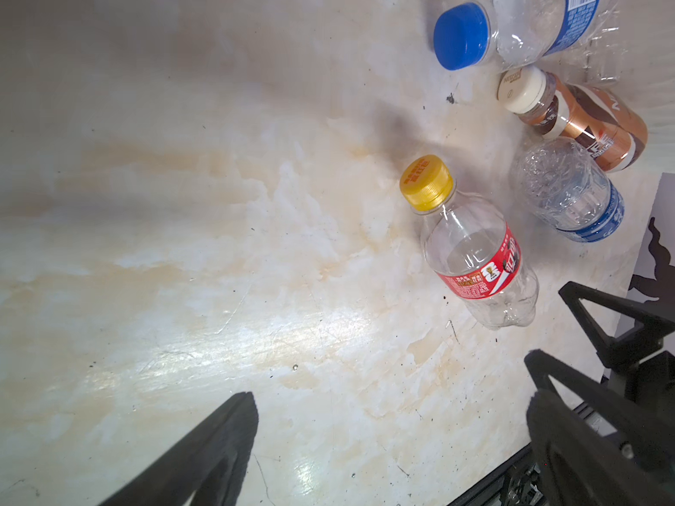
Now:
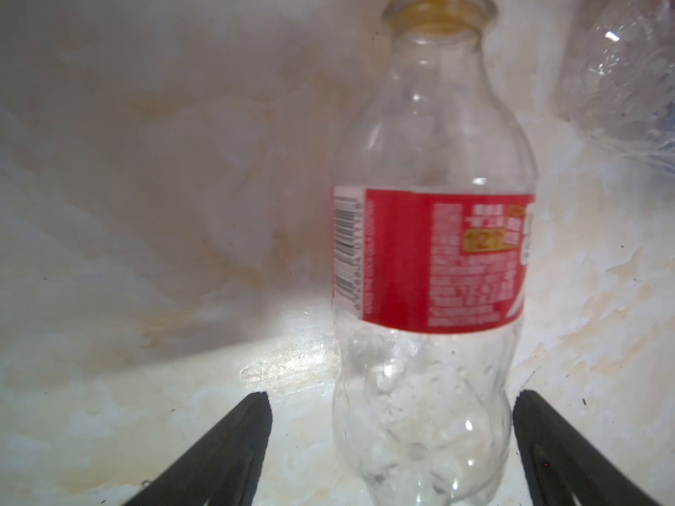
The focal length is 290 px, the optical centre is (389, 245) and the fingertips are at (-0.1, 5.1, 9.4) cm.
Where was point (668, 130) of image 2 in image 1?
[552, 206]
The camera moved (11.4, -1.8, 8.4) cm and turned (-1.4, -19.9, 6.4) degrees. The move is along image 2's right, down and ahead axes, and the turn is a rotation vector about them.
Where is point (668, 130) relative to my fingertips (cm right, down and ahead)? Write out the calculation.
In image 1: (552, 206)
Lens distortion: small
With the camera's turn undone = (552, 206) rotated by (1.4, 19.9, -6.4) degrees = (718, 154)
Parallax in x = 718 − 668 = 50 px
Pixels from centre = 718 − 389 = 329 px
Depth = (focal length × move right − pixels from centre × move ahead) / parallax = (290 × 11.4 − 329 × 8.4) / 50 = (3306 − 2763.6) / 50 = 542.4 / 50 = 10.8 cm
Right of the camera ≈ 10.4 cm
Down from the camera ≈ -4.0 cm
Offset = (right, down, depth) − fingertips = (10.4, -4.0, 10.8) − (-0.1, 5.1, 9.4) = (10.5, -9.1, 1.4) cm
Between the fingers? no
